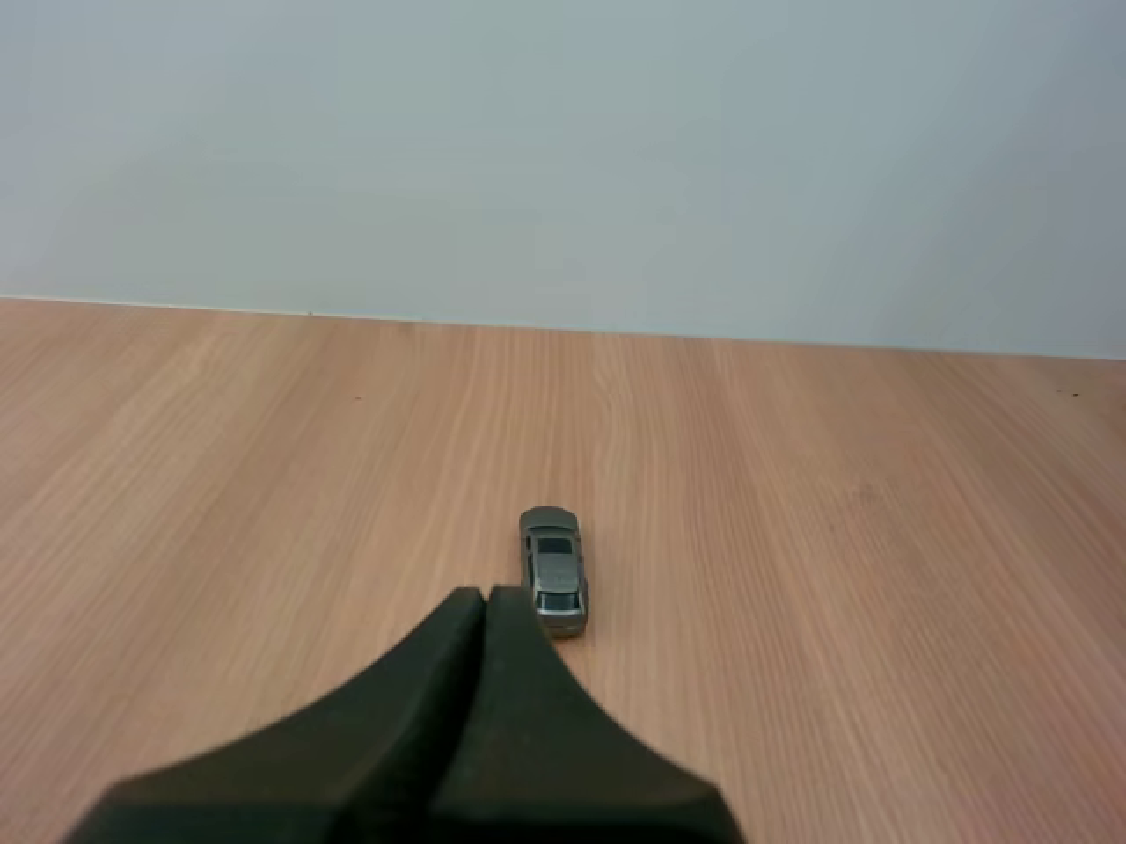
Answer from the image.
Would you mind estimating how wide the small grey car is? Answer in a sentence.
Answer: The true width of the small grey car is 0.025 m.
